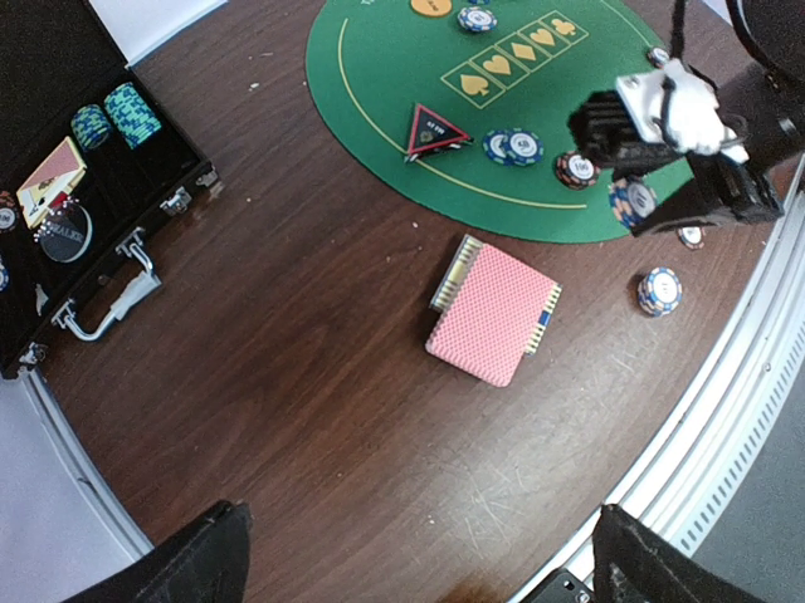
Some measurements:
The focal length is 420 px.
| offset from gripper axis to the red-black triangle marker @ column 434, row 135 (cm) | 1.5 right / 8.7 up |
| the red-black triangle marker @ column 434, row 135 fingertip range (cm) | 35.0 |
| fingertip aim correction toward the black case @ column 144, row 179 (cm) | 26.4 left / 6.7 up |
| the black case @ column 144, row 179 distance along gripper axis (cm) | 29.6 |
